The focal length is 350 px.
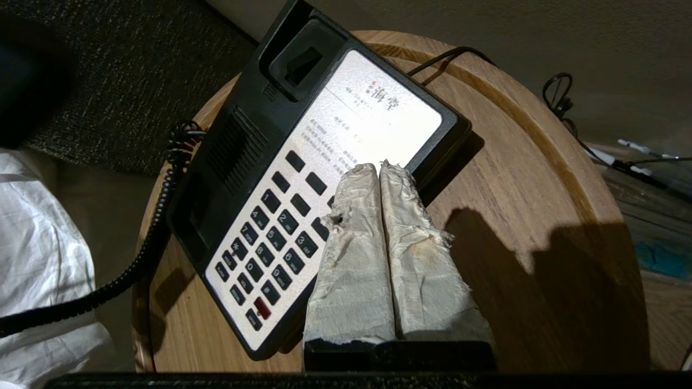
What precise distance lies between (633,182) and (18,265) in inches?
32.71

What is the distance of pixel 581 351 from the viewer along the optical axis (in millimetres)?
182

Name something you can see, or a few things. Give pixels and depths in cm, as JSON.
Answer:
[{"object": "keys", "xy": [270, 237], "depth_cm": 22.9}]

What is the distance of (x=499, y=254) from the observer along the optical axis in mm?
206

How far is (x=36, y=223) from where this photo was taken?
426 mm

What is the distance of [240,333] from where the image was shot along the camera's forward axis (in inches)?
9.69

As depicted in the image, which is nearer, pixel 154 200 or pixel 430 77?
pixel 430 77

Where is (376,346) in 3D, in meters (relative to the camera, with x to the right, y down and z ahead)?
(0.006, 0.028, 0.065)

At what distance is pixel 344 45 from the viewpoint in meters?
0.21

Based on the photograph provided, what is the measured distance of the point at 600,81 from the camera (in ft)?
1.25

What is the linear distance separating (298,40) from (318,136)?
3.01 inches

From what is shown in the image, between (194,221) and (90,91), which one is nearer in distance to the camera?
(194,221)

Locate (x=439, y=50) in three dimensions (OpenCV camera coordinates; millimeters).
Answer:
(62, -98, 229)

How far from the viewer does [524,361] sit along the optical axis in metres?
0.19

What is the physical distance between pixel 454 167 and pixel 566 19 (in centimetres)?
21.8

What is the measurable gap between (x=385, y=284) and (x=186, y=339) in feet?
0.99

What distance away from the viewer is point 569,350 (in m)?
0.18
